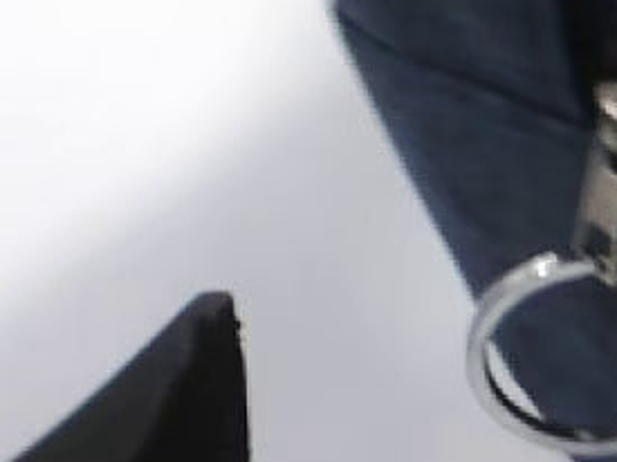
Checking: how far is the spot at pixel (393, 301) from my camera right now? Round it. Say it as you would aloud.
Answer: Twenty-three centimetres.
Which sits further from the lens, the spot at pixel (443, 460) or the spot at pixel (191, 180)?
Answer: The spot at pixel (191, 180).
Which one's nearer, the spot at pixel (171, 3) or the spot at pixel (288, 111)?
Answer: The spot at pixel (288, 111).
Find the distance between the spot at pixel (218, 169) and the spot at pixel (393, 301). Round it. Say it as you would aloud.
Answer: Seven centimetres.
What distance separates the spot at pixel (218, 169) from the camera? Round it. Say it as you would aloud.
Answer: Twenty-eight centimetres.
Give the 3D distance separating the spot at pixel (443, 460) and the spot at pixel (191, 180). Round it. Say it as you would aloud.
Answer: Eleven centimetres.
distance camera the spot at pixel (330, 37)
Round it. Say it as you would aloud.
Answer: Thirty-one centimetres.
